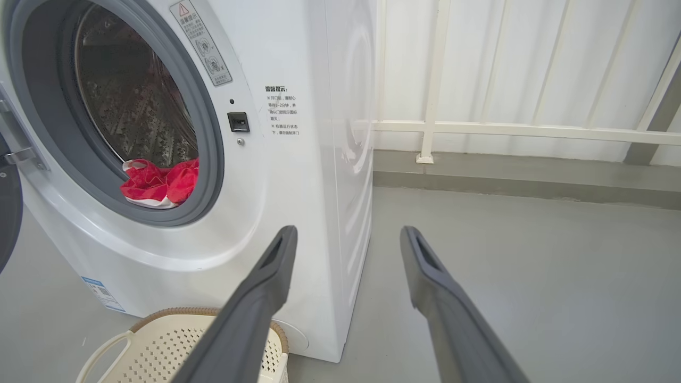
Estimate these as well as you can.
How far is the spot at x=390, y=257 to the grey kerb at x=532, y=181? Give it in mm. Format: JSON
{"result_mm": 594}

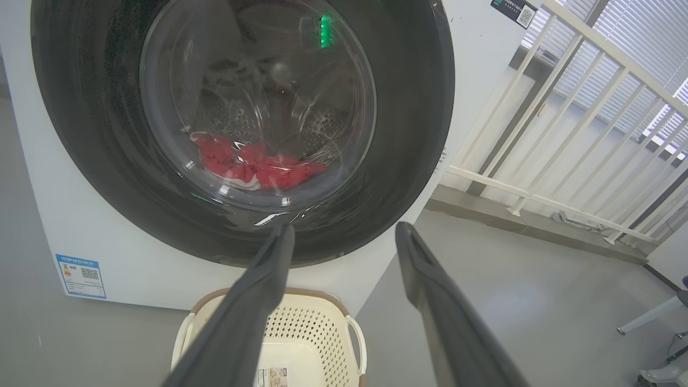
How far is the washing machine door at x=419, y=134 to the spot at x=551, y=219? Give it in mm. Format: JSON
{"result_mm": 1883}

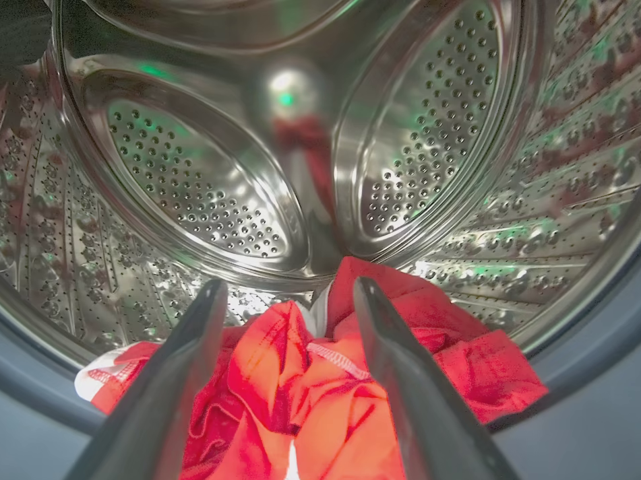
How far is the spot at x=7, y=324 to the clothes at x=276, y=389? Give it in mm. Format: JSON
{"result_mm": 140}

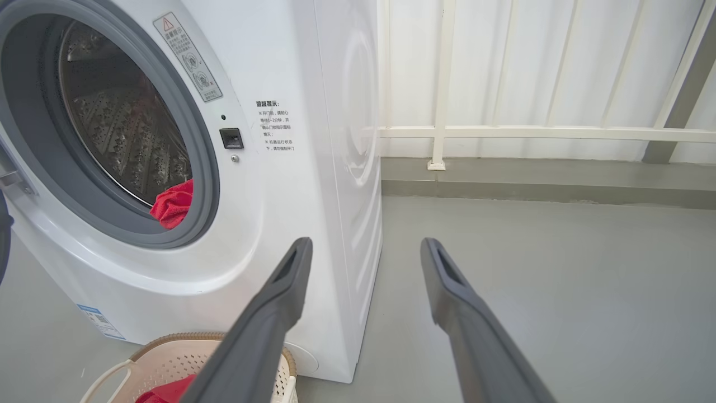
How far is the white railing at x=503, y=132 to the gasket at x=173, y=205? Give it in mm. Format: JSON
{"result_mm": 981}

